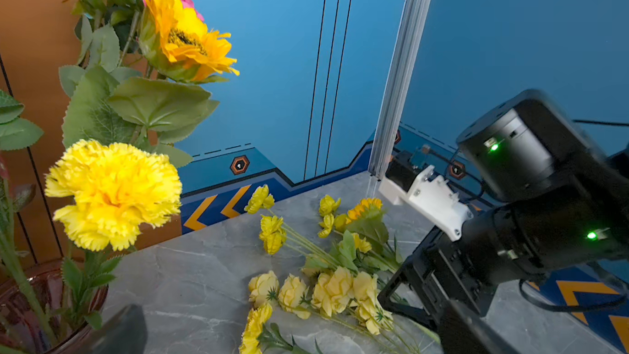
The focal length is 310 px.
Work out how far the gripper fingertips are from the yellow carnation.
approx. 130 millimetres
Say whether the arm needs to shift left or right to align with the vase.
left
Would the hand remain short of the vase following a 50 millimetres forward move along its axis?
yes
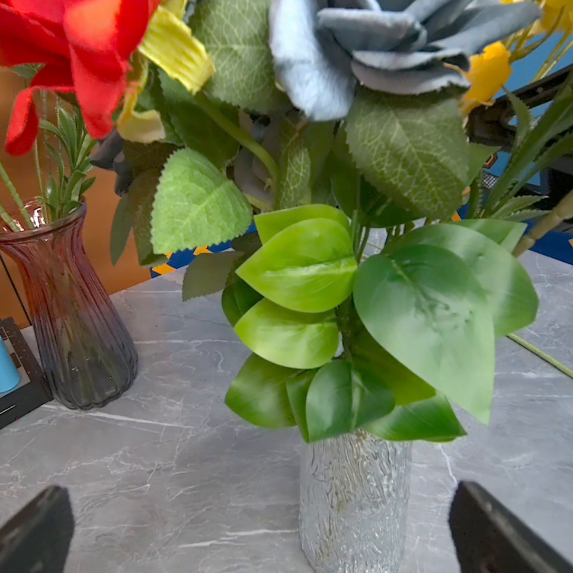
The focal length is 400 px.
Work out how far the gripper fingertips are from the dark tinted vase located at (x=77, y=312).
approx. 385 millimetres
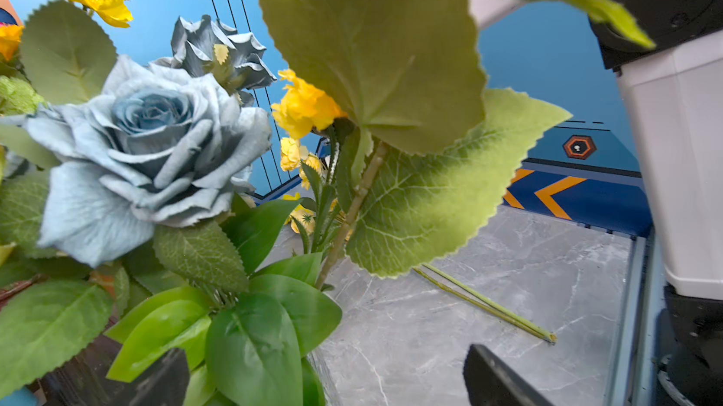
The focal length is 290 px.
Work out how far the gripper fingertips are from the yellow carnation located at (x=303, y=106).
approx. 94 millimetres
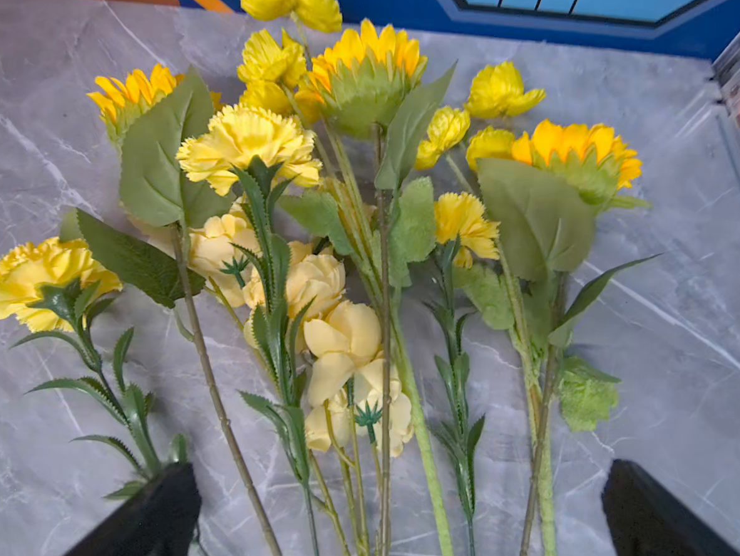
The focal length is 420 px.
Work out how far the gripper fingertips are from the yellow flowers located at (x=333, y=204).
approx. 208 millimetres
